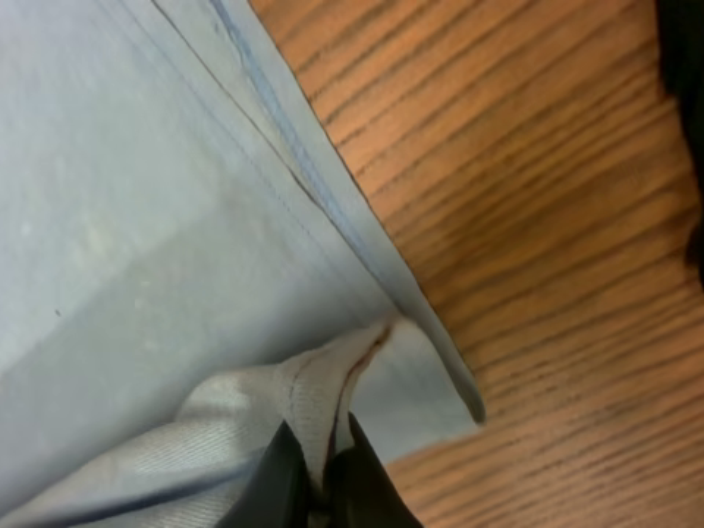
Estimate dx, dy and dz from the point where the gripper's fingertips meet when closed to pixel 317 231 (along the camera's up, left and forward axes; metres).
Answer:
(0.046, 0.006, 0.077)

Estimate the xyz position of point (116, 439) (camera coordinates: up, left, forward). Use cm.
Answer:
(-7.6, 10.2, 19.9)

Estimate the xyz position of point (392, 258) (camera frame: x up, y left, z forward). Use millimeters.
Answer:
(2, -14, 170)

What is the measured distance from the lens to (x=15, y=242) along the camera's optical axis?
18.7 centimetres

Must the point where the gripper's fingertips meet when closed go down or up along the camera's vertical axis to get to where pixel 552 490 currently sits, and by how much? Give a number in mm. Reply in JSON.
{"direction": "down", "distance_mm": 49}

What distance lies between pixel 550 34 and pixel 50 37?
17.7 centimetres

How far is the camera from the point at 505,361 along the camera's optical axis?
17.2 centimetres

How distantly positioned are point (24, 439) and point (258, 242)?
147 millimetres

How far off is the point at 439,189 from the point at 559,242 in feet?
0.142

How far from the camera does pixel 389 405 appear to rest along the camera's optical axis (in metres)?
0.179

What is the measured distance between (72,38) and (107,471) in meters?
0.174

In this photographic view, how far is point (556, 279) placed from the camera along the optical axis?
16.5 cm

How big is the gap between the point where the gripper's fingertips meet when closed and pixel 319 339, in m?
0.085

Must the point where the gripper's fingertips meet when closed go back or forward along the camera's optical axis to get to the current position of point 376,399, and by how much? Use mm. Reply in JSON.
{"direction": "forward", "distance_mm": 84}

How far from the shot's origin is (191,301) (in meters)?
0.183

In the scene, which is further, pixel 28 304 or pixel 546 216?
pixel 28 304

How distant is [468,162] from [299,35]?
71mm

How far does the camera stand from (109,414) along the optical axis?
0.645 feet

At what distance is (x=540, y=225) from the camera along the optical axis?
16.3 centimetres

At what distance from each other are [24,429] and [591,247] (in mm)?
244

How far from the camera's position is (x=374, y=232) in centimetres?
16.9

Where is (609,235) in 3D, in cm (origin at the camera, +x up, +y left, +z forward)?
(0.9, -8.4, 16.1)

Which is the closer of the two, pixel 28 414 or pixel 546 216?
pixel 546 216

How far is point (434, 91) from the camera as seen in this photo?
15.9cm
